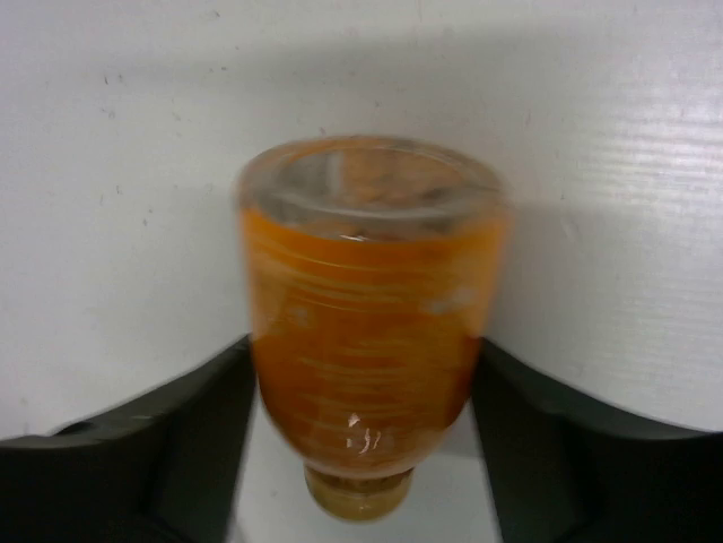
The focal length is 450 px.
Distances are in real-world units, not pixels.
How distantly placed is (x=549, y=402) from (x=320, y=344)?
0.165 feet

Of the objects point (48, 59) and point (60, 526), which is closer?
point (60, 526)

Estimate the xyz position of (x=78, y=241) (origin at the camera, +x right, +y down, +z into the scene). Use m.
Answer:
(-0.140, -0.016, 0.214)

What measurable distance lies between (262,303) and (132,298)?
132 millimetres

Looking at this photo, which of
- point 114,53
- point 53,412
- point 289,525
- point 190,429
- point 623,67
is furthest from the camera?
point 53,412

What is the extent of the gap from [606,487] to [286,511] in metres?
0.186

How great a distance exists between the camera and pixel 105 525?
6.5 cm

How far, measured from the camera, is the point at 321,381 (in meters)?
0.107

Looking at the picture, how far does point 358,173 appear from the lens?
5.00 inches

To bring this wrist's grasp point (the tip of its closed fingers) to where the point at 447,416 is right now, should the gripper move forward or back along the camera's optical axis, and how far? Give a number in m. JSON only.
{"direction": "back", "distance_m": 0.027}

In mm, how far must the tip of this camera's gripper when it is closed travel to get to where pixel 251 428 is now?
90

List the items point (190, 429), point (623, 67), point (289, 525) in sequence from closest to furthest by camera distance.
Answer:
point (190, 429) < point (623, 67) < point (289, 525)

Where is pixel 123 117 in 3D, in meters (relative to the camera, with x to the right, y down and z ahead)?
(-0.102, -0.066, 0.185)

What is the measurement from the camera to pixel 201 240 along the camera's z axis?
18.7 cm

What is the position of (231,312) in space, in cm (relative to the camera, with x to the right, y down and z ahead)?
(-5.9, 1.6, 19.1)

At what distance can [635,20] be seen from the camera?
118mm

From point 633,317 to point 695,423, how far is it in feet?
0.129

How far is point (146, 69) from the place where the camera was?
6.90 inches

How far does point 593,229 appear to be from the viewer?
5.27 inches

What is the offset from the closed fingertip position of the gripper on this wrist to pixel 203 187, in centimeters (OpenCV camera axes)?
(-6.4, -5.9, 3.1)

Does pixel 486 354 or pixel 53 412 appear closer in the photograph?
pixel 486 354

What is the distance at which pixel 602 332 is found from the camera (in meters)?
0.140

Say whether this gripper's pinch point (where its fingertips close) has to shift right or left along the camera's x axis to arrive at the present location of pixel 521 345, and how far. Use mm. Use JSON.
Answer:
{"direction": "right", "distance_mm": 54}

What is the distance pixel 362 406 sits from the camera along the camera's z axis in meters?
0.108

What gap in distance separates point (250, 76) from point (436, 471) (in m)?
0.166

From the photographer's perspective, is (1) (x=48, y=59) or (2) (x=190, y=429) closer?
(2) (x=190, y=429)

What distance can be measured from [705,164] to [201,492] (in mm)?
153
